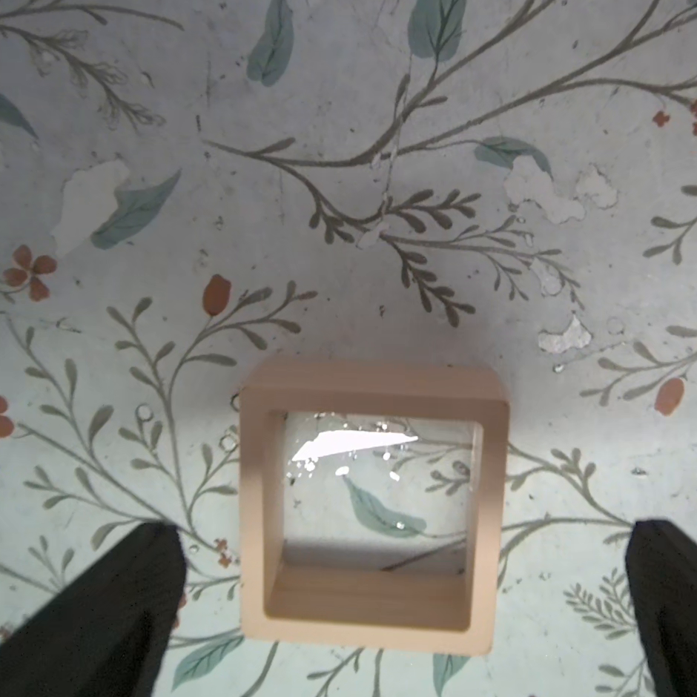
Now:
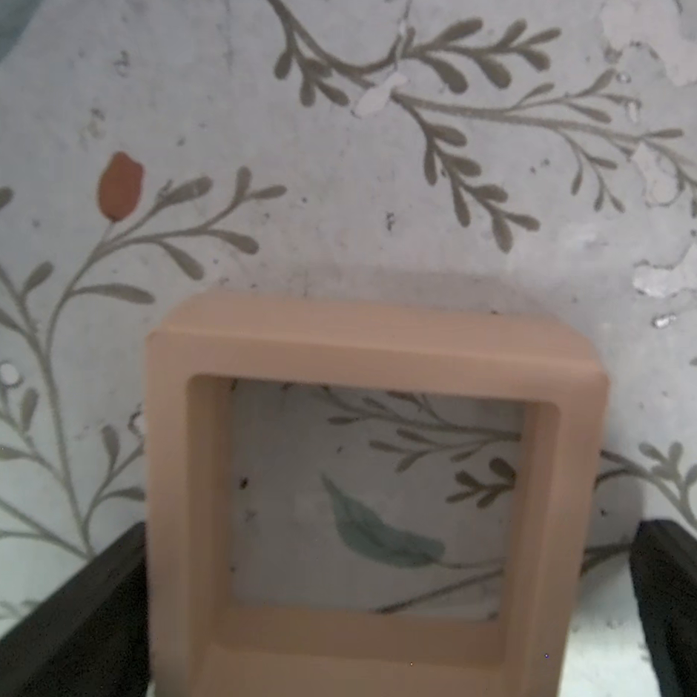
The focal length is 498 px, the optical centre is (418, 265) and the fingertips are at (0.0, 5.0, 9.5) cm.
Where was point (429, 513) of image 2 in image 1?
[414, 500]
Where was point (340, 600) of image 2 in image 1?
[358, 562]
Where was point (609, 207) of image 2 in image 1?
[518, 297]
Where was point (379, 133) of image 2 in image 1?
[373, 258]
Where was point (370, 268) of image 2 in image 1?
[370, 339]
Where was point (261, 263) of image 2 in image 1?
[302, 338]
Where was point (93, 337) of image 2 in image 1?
[197, 387]
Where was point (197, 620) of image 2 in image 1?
[267, 576]
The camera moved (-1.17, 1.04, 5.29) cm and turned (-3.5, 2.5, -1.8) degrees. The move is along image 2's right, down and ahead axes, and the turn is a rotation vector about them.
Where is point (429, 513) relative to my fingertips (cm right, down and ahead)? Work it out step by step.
Match in image 1: (414, 500)
Lens distortion: small, but non-square pixels can throw off triangulation
Depth ~ 9.7 cm
Right of the camera ~ 0.2 cm
Down from the camera ~ 4.5 cm
Offset = (right, down, depth) - fingertips = (0.2, 4.5, 9.7) - (0.0, 5.0, 9.5) = (0.2, -0.5, 0.2) cm
Would the fingertips close on that exact spot? yes
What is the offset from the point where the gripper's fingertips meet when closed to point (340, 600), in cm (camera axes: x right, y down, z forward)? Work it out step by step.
Match in image 1: (358, 562)
Lens distortion: small
Corrected for the turn = (358, 562) rotated by (3.5, -2.5, 1.8) degrees = (330, 522)
Shift in y = 522 - 600 = -78 px
Pixels from centre = 522 - 265 = 257 px
Depth = (focal length * move down - pixels from centre * move ahead) / shift = (498 * 1.04 - 257 * 5.29) / (-78) = (517.92 - 1359.53) / (-78) = -841.61 / (-78) = 10.8 cm
Right of the camera ~ -1.7 cm
Down from the camera ~ 6.8 cm
Offset = (right, down, depth) - fingertips = (-1.7, 6.8, 10.8) - (0.0, 5.0, 9.5) = (-1.7, 1.8, 1.3) cm
Would the fingertips close on that exact spot? no
